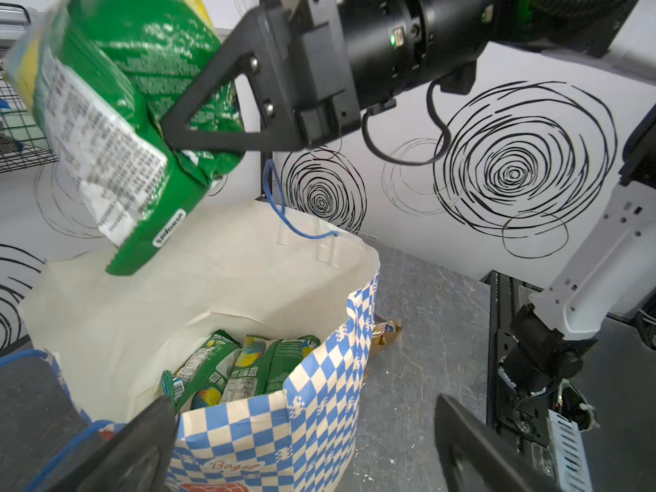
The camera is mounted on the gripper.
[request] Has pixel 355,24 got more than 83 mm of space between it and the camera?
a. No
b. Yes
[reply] b
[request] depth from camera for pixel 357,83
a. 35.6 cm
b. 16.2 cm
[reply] b
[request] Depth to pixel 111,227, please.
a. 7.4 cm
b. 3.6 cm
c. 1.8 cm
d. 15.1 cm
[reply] d
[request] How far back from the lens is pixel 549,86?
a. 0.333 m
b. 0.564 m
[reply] b
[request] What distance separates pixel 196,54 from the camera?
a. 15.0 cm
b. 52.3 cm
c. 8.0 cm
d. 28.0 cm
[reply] a
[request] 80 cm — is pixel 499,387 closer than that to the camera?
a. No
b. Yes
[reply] b
